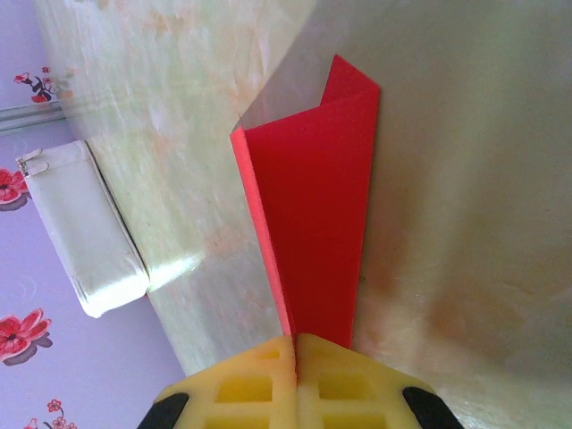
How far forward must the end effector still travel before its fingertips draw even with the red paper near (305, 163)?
0.011 metres in the pointing direction.

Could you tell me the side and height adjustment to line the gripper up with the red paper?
The offset is 0.002 metres to the right and 0.049 metres up.

